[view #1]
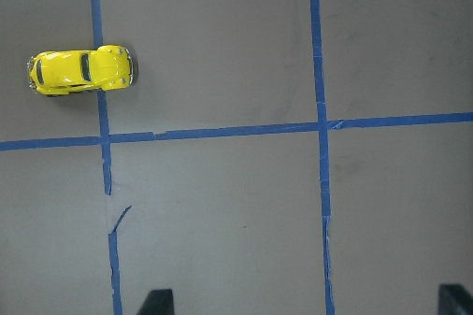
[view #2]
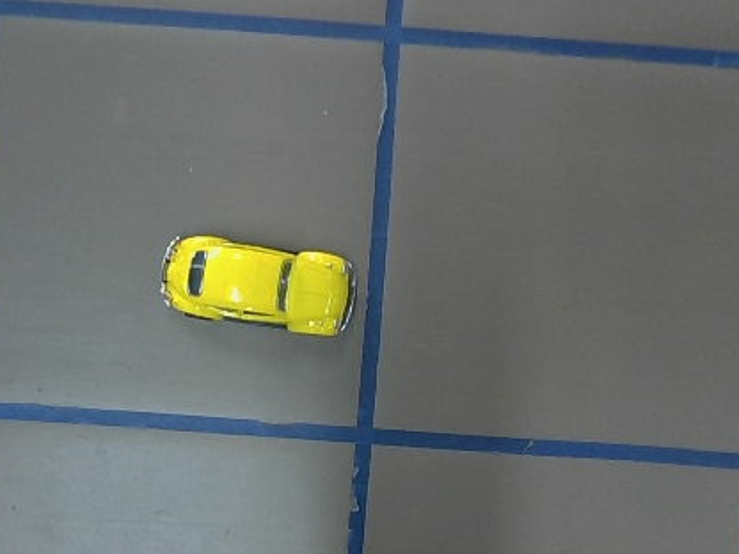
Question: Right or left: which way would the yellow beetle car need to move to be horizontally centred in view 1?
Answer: Right

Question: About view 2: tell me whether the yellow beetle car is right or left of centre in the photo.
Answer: Left

